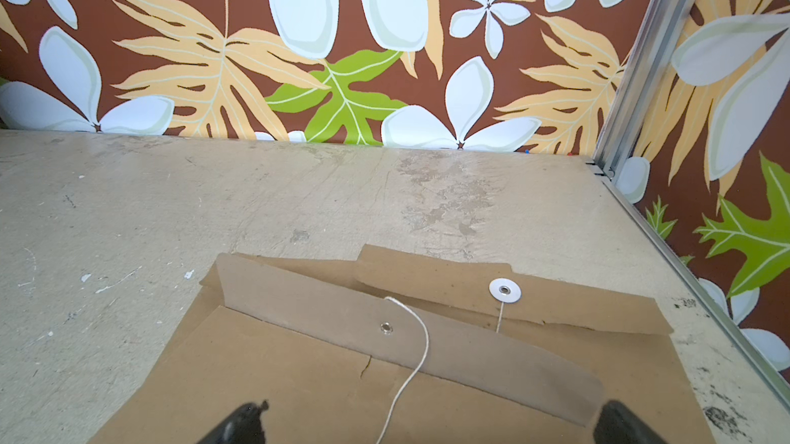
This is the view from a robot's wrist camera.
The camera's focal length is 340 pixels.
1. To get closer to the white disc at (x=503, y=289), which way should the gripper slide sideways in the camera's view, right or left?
right
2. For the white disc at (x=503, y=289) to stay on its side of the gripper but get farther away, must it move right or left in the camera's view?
right
